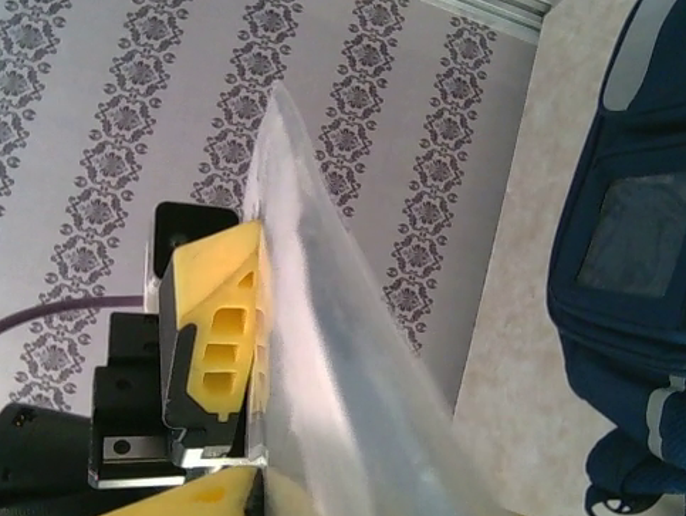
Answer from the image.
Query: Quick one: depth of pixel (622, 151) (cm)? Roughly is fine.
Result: Roughly 40 cm.
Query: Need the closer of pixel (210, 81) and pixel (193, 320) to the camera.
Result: Pixel (193, 320).
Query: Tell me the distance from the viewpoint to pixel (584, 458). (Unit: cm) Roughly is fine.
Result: Roughly 44 cm.
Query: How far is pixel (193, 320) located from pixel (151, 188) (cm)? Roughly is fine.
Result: Roughly 55 cm.
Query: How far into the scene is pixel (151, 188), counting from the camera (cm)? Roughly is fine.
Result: Roughly 67 cm.
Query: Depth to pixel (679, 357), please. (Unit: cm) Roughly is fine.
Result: Roughly 30 cm.
